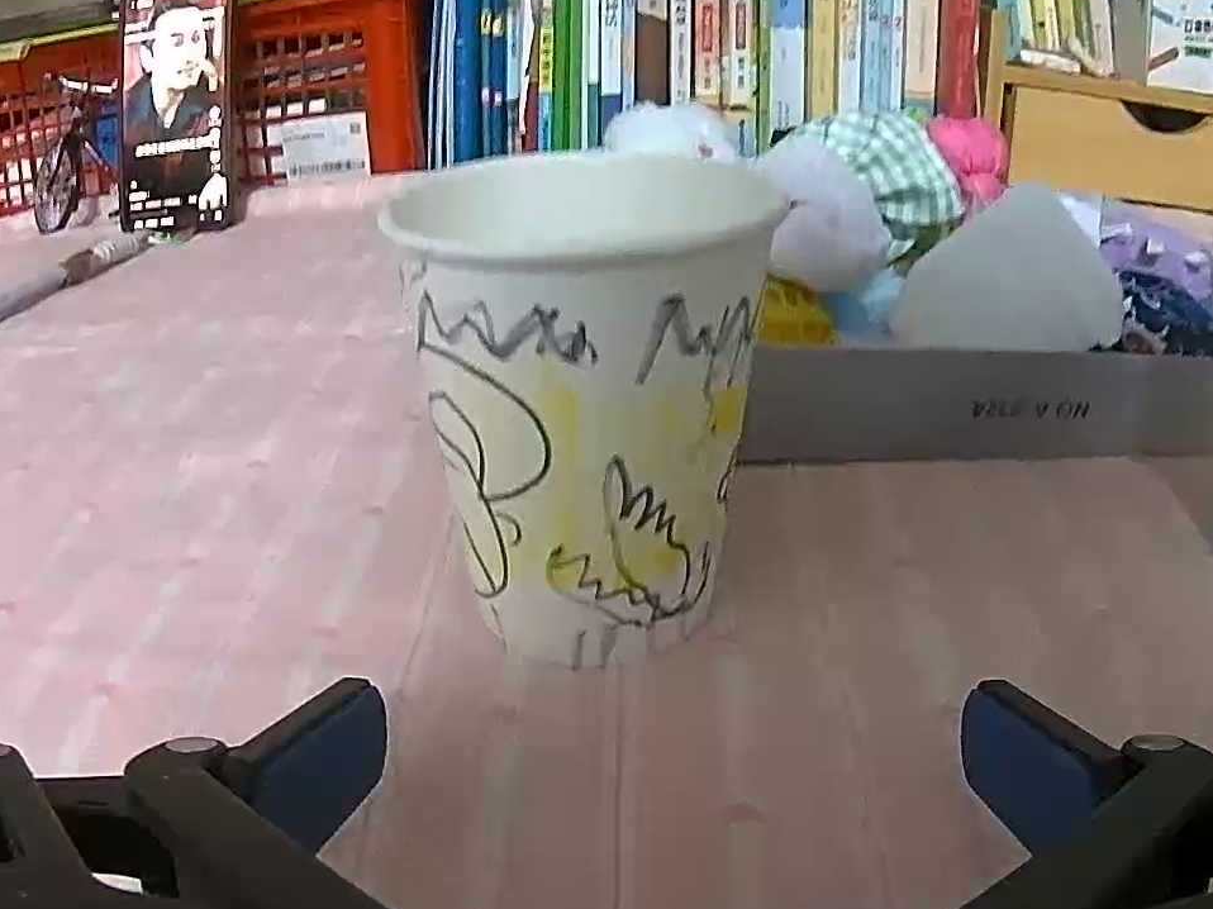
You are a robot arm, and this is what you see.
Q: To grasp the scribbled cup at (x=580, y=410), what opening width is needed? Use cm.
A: The scribbled cup at (x=580, y=410) measures 5.7 centimeters across.
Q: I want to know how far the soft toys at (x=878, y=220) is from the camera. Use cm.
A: The distance between the lens and the soft toys at (x=878, y=220) is 29.5 centimeters.
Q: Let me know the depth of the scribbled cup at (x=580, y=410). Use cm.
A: The camera sees the scribbled cup at (x=580, y=410) at a depth of 15.2 centimeters.
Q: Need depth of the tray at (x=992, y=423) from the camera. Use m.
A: Measured from the camera, the tray at (x=992, y=423) is 0.250 meters away.
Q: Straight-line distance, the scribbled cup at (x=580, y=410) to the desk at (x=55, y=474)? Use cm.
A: Measured point to point, the scribbled cup at (x=580, y=410) and the desk at (x=55, y=474) are 19.5 centimeters apart.
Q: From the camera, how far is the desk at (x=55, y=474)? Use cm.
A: The range from the camera to the desk at (x=55, y=474) is 24.0 centimeters.
